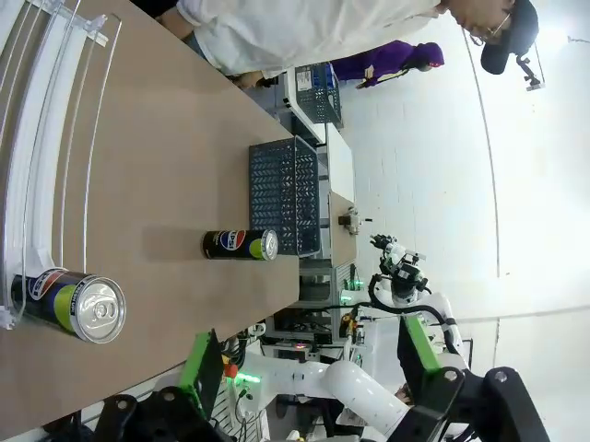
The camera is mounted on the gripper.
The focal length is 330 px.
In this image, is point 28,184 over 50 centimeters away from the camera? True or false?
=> False
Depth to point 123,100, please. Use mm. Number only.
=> 431
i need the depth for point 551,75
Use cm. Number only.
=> 306
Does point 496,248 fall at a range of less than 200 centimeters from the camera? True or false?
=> False
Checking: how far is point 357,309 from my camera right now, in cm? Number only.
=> 281
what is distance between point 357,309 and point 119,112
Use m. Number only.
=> 2.67
